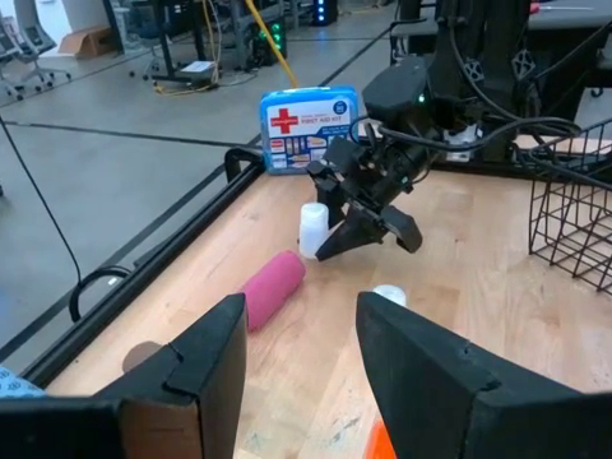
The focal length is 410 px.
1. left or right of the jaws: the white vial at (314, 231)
Easy: right.
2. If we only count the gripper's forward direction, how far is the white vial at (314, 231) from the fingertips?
362 mm more.
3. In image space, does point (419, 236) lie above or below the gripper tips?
Point (419, 236) appears above the gripper tips in the picture.
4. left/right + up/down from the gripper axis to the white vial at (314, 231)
Move 47 mm to the right and 109 mm down.
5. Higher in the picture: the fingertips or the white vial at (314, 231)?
The white vial at (314, 231) is higher in the picture.
